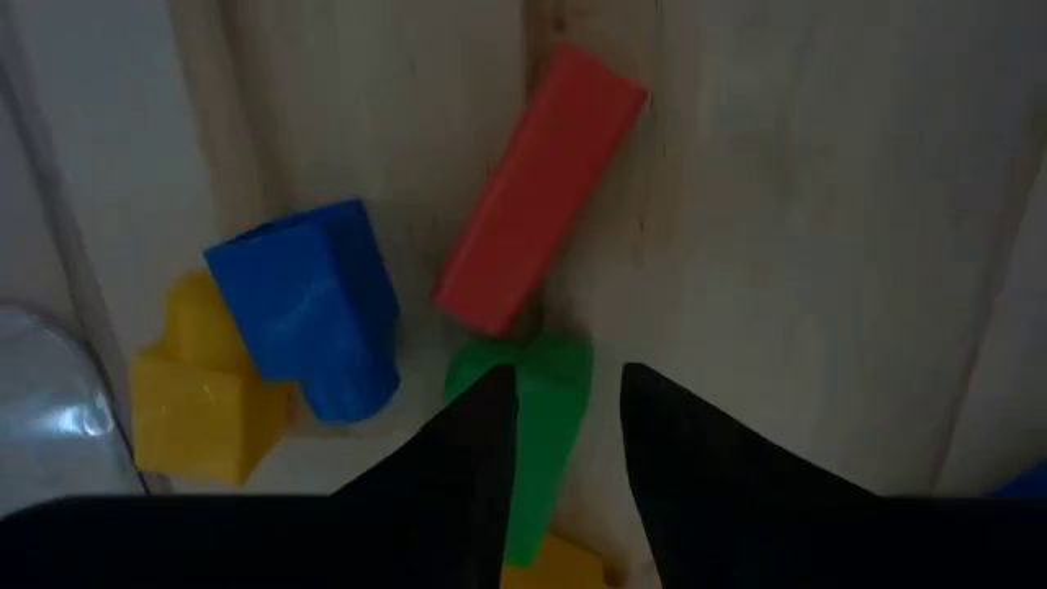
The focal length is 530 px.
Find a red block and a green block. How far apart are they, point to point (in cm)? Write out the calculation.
Red block: at (573, 128), depth ≈ 13.6 cm
Green block: at (553, 360), depth ≈ 15.2 cm
Offset in the image plane ≈ 6.1 cm
Depth offset = 15.2 - 13.6 = 1.6 cm
Straight-line distance = √(offset in the image plane² + depth offset²) = √(6.1² + 1.6²) = 6.3 cm
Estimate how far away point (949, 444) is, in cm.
17.9
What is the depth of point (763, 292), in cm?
16.2
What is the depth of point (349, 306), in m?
0.137
